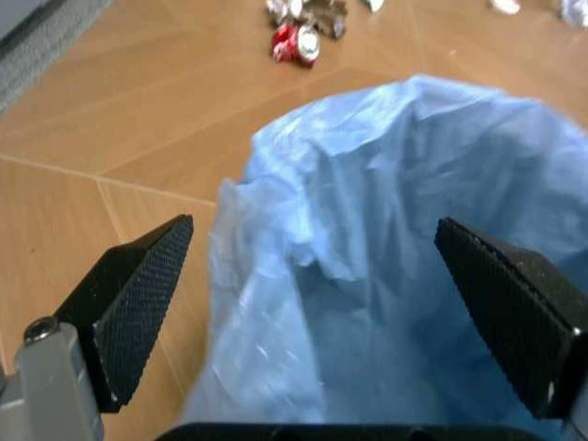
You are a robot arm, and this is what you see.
distance from camera to pixel <27, 295> - 34.1 centimeters.
distance from camera to the trash bin at pixel <396, 267> - 27.3 centimeters.
distance from camera to pixel <94, 154> - 46.1 centimeters.
